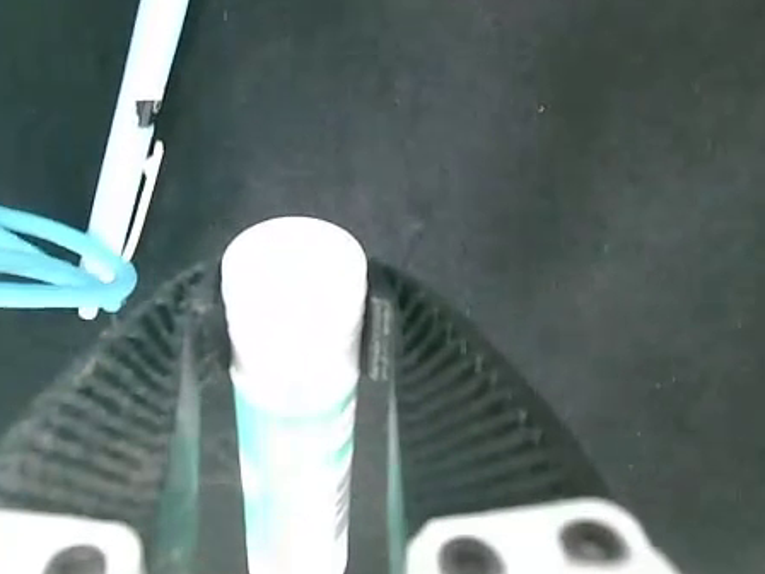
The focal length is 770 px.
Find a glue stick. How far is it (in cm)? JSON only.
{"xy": [292, 363], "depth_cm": 11.9}
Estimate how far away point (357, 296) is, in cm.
12.0
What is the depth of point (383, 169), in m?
0.220
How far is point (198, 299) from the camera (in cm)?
12.0
